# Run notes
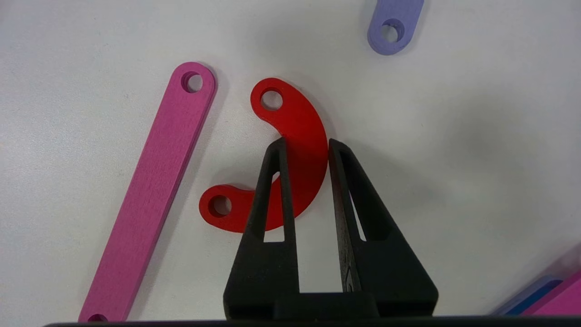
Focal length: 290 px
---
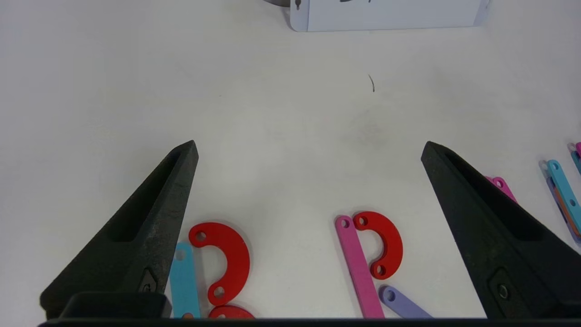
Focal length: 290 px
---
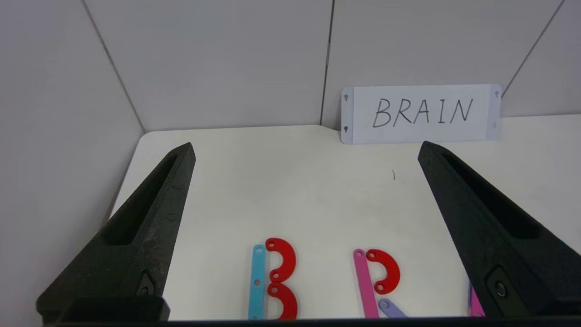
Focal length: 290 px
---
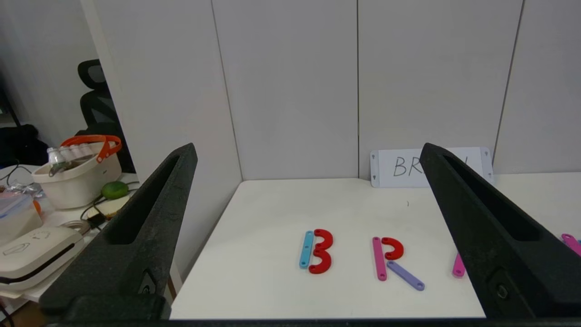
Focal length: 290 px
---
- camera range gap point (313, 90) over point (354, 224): 119 mm
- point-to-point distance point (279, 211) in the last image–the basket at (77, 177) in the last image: 697 mm
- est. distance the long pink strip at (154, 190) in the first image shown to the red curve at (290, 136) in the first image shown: 62 mm
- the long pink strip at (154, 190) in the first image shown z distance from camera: 123 mm
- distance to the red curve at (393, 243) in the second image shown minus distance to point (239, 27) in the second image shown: -67 mm
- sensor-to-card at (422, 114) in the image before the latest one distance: 613 mm
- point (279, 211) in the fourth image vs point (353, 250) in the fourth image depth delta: 171 mm
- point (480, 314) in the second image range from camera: 302 mm
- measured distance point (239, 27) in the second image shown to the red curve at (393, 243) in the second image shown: 313 mm
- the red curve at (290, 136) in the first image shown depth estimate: 124 mm
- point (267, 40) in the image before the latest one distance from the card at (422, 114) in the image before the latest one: 353 mm
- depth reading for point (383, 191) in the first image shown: 134 mm
